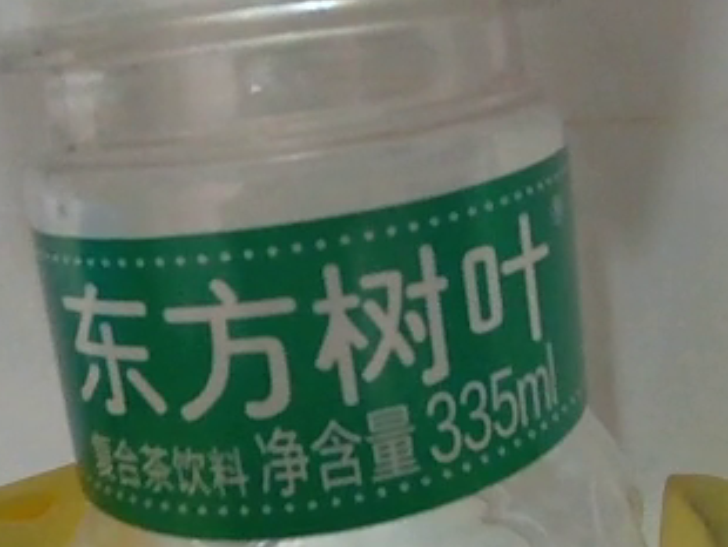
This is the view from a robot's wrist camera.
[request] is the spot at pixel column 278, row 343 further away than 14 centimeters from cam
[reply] no
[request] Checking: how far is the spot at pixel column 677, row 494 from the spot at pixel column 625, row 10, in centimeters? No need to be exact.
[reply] The real-world distance between the spot at pixel column 677, row 494 and the spot at pixel column 625, row 10 is approximately 5 centimeters.
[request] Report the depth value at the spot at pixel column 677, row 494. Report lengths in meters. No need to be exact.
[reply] From the viewpoint of this photo, the spot at pixel column 677, row 494 is 0.09 meters away.
